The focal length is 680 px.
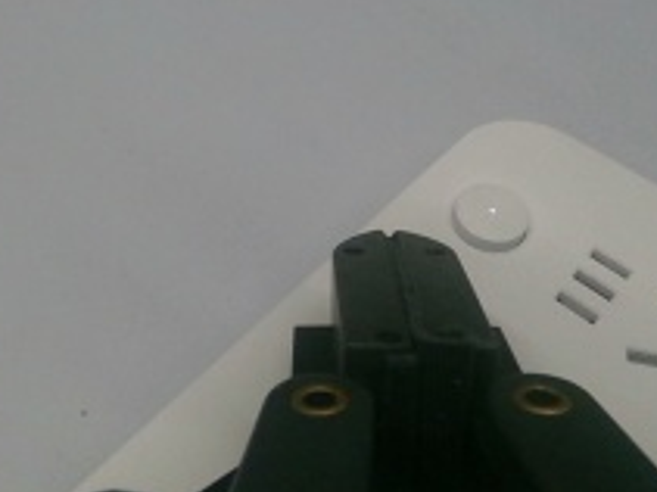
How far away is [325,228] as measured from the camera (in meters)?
0.170

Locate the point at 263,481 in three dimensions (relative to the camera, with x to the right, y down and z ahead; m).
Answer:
(-0.006, 0.021, 0.059)

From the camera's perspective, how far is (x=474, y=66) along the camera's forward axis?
0.212 metres

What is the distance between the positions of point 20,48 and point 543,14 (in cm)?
16.9

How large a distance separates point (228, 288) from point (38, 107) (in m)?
0.081

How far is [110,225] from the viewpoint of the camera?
6.49 inches

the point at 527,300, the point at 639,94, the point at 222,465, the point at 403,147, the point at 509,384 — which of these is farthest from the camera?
the point at 639,94

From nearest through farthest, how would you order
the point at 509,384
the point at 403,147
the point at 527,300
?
the point at 509,384
the point at 527,300
the point at 403,147

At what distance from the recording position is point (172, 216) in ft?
0.551

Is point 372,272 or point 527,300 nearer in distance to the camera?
point 372,272

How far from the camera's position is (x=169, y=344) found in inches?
5.80

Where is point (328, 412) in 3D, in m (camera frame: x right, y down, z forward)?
(0.000, 0.017, 0.069)

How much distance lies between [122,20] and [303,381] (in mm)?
174

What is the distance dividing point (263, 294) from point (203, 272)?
1.5cm

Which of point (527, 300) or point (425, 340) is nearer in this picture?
point (425, 340)

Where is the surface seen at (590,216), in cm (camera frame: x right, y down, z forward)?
(5.2, -0.6, 13.7)

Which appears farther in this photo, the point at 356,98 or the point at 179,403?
the point at 356,98

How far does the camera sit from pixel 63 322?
0.148 meters

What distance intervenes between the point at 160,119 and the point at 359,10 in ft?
0.264

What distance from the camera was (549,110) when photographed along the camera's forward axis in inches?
7.98

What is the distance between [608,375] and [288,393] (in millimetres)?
68

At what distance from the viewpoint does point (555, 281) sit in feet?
0.416

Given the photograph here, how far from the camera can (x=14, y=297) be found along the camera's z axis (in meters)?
0.151
